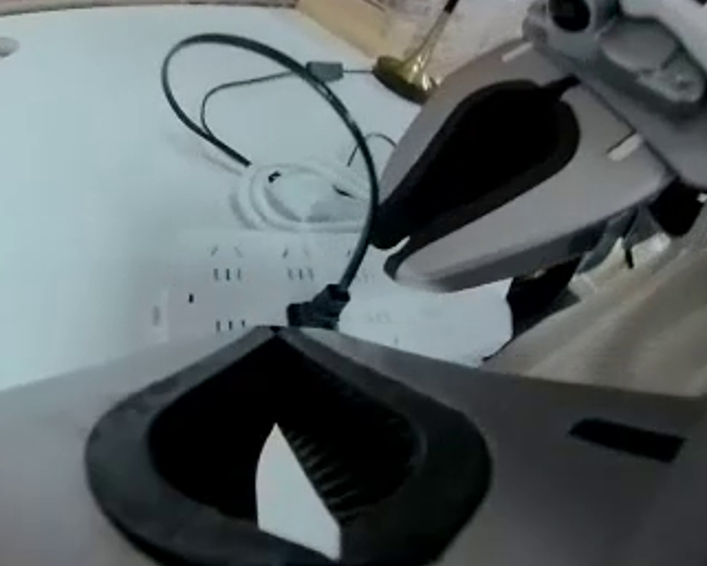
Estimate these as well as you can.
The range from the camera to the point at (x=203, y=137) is 24.0 centimetres.
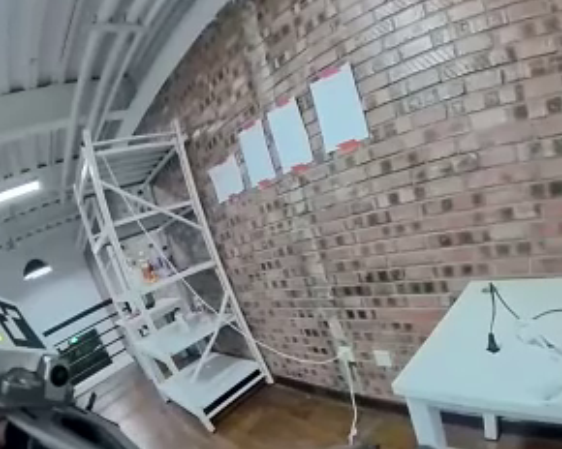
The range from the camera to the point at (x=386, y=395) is 128.2 centimetres.
